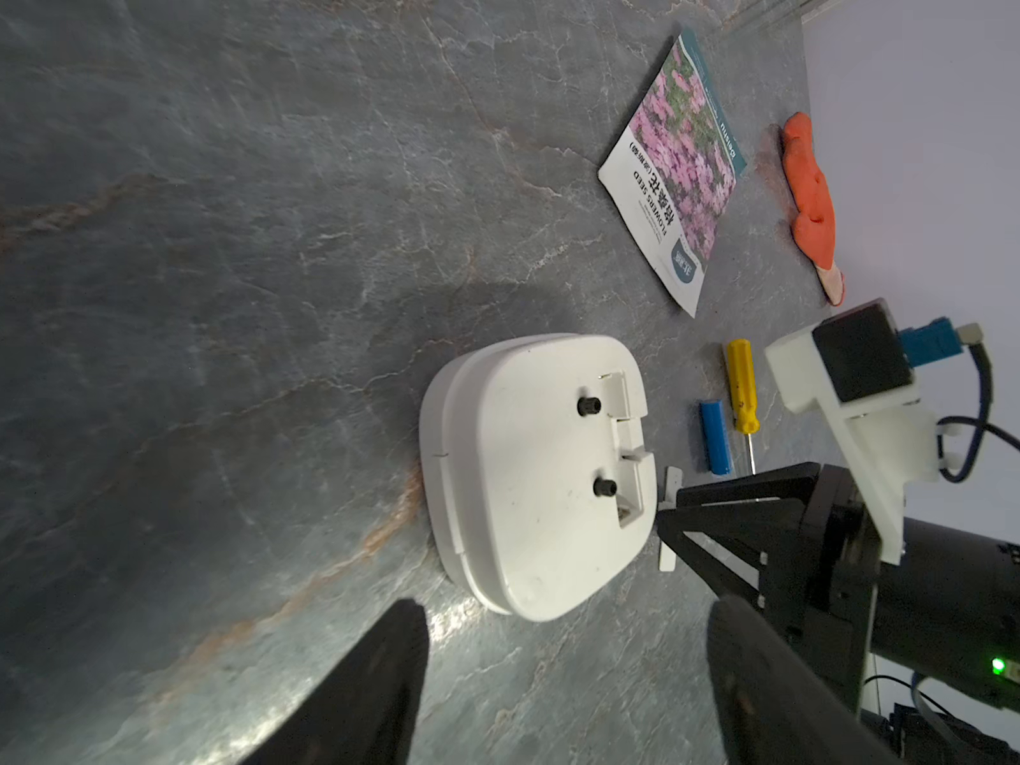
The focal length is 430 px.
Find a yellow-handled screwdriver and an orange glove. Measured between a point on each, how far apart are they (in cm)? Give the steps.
Yellow-handled screwdriver: at (741, 370), depth ~ 32.1 cm
Orange glove: at (817, 218), depth ~ 49.5 cm
Offset across the image ~ 23.1 cm
Depth offset = 49.5 - 32.1 = 17.4 cm
Distance = sqrt(offset across the image**2 + depth offset**2) = sqrt(23.1**2 + 17.4**2) = 28.9 cm
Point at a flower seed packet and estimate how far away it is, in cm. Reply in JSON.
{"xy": [672, 166], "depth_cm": 27.4}
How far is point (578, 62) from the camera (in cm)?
22.8
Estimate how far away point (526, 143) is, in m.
0.199
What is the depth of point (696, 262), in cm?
29.7
